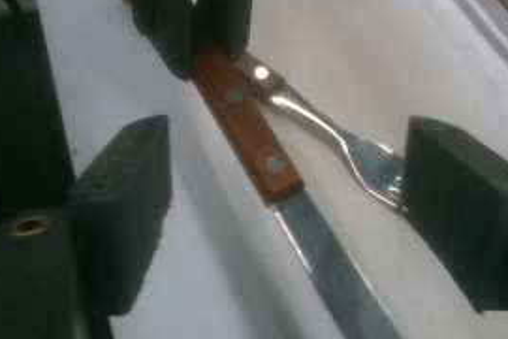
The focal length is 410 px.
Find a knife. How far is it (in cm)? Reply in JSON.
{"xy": [285, 193], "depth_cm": 12.2}
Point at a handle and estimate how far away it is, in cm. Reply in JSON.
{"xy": [249, 132], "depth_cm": 12.8}
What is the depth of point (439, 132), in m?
0.086
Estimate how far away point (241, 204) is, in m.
0.169
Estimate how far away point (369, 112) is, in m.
0.197
